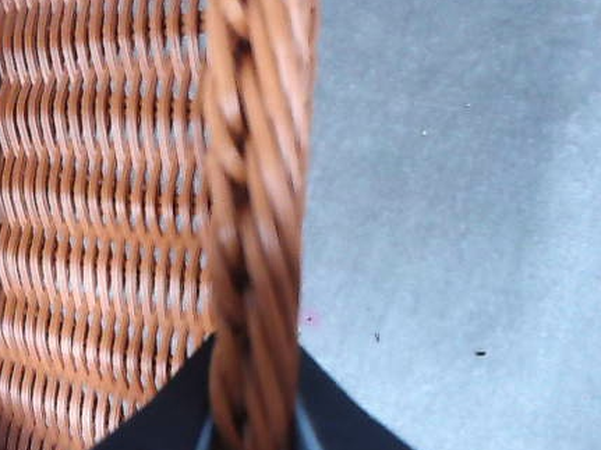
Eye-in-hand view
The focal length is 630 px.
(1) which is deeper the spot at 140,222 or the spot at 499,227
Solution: The spot at 499,227.
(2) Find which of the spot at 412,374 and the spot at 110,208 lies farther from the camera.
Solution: The spot at 412,374.
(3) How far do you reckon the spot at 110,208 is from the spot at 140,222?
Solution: 0.4 inches.
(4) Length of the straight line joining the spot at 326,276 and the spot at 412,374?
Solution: 2.7 inches.
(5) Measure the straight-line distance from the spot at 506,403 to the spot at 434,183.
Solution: 4.8 inches.
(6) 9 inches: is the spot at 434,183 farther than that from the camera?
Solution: Yes.
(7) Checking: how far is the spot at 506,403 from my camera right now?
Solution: 13.2 inches.
